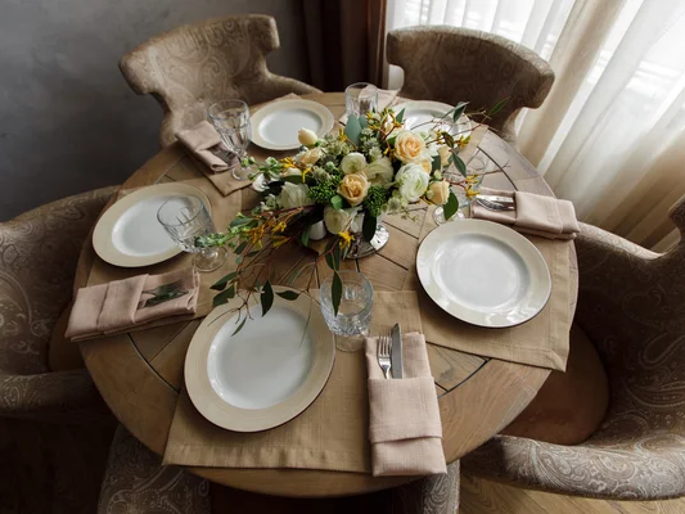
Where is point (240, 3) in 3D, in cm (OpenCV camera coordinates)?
(-50, -124, 202)

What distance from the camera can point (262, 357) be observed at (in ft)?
2.68

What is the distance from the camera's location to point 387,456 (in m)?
0.68

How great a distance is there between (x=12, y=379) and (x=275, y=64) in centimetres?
204

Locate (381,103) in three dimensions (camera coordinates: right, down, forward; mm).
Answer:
(133, -525, 1395)

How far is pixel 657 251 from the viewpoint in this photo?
5.51 ft

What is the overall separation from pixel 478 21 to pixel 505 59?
12.9 inches

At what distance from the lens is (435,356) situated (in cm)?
82

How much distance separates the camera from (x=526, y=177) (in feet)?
3.79

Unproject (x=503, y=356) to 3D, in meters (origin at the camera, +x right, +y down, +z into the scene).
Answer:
(0.32, 0.20, 0.81)

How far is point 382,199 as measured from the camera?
0.75 metres

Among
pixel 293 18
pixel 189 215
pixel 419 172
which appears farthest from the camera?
pixel 293 18

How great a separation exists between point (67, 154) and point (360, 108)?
1593 millimetres

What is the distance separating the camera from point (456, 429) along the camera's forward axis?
0.74m

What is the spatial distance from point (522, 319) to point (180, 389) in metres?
0.70

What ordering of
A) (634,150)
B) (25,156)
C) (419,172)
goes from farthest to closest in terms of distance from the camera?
1. (25,156)
2. (634,150)
3. (419,172)

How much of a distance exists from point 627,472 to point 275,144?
1179mm

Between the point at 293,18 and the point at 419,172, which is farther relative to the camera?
the point at 293,18

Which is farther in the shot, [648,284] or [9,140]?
[9,140]

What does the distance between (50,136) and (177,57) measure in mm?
737

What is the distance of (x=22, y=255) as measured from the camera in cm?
128

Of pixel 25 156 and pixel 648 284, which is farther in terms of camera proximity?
pixel 25 156

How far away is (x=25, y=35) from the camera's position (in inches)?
63.9
